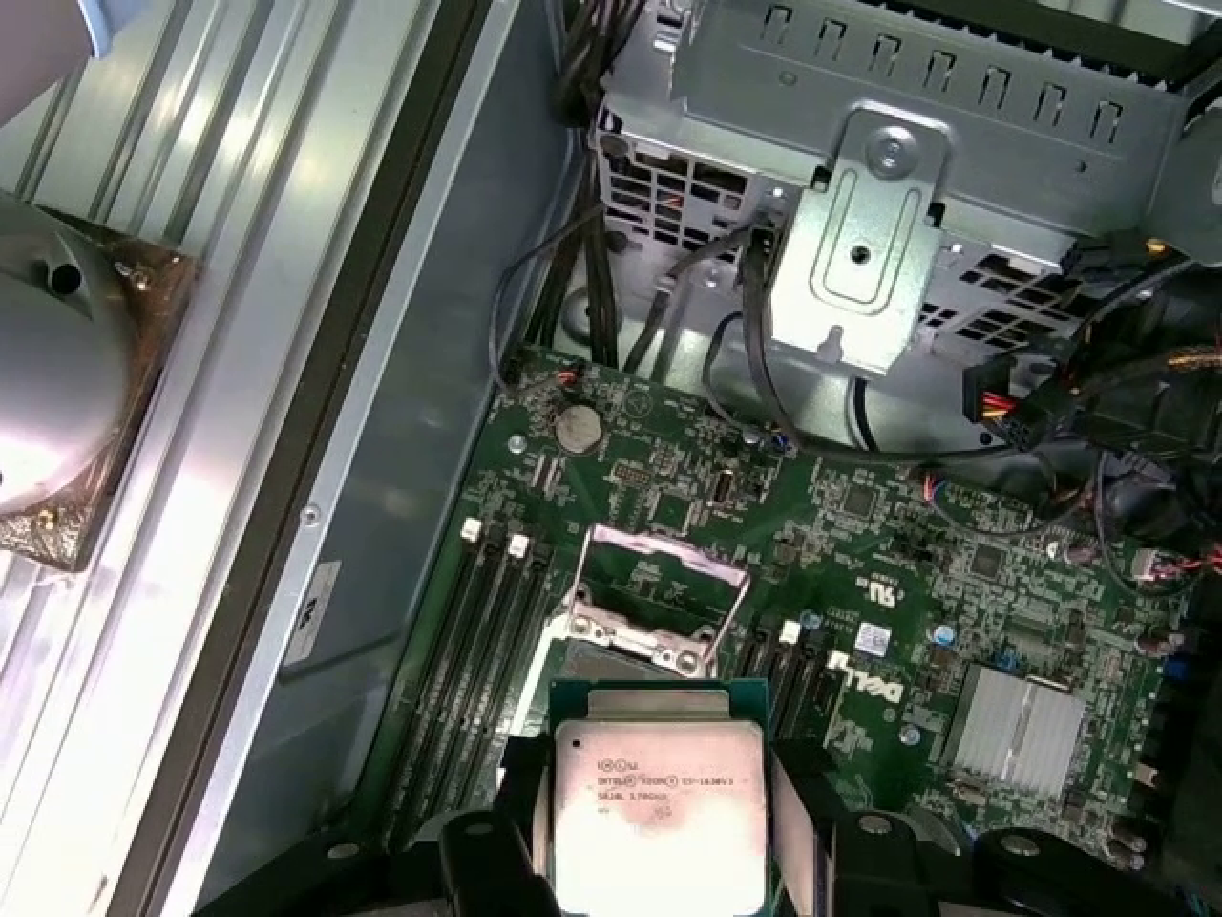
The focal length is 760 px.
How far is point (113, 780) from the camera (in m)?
0.346
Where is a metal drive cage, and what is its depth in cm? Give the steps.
Location: (881, 213)
Edge pixels: (600, 158), (1166, 215)
Size in the image = √((1166 - 600)² + (215 - 158)²) = 569 px
Real size ≈ 18.8 cm
Distance from the camera = focal length · real size / size in the image = 760 · 18.8 / 569 = 25.1 cm
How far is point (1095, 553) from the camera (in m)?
0.314
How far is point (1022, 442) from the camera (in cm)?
23.7
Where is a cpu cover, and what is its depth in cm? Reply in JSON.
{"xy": [652, 604], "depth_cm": 32.0}
